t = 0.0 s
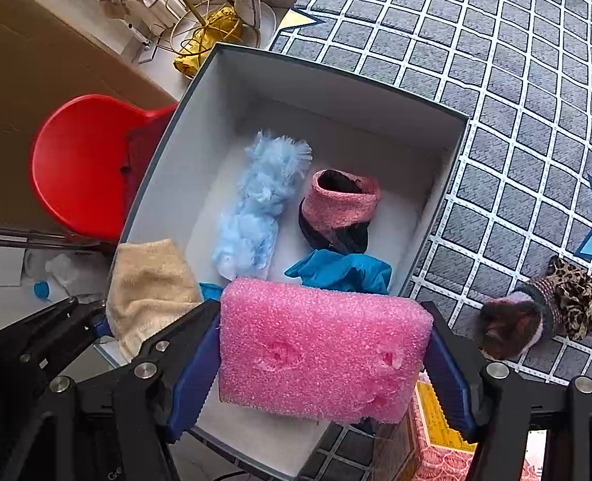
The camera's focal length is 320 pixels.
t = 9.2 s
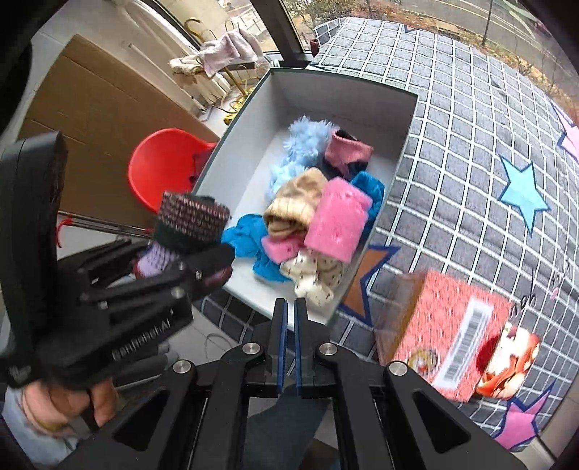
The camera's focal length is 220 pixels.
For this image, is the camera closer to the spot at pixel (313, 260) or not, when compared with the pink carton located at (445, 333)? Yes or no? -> No.
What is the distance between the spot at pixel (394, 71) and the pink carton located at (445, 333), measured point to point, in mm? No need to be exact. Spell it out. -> Four hundred seventeen millimetres.
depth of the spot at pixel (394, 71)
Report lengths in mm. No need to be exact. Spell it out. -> Two hundred seventy-six millimetres.
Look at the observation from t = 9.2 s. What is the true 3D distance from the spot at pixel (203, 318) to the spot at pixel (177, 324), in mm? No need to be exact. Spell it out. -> Nine hundred seventy-six millimetres.
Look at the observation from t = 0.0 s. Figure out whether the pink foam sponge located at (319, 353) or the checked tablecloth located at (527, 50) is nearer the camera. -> The pink foam sponge.
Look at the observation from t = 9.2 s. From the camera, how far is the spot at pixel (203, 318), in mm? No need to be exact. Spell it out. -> Nine hundred forty-seven millimetres.
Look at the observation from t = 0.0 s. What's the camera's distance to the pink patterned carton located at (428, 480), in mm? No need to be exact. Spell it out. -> One hundred fifteen millimetres.
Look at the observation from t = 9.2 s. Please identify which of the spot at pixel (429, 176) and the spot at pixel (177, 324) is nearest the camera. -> The spot at pixel (177, 324).
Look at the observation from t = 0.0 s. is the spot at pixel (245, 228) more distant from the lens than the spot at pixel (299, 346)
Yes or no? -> Yes.
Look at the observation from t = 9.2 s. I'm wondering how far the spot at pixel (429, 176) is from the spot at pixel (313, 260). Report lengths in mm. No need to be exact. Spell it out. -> One hundred ninety-eight millimetres.
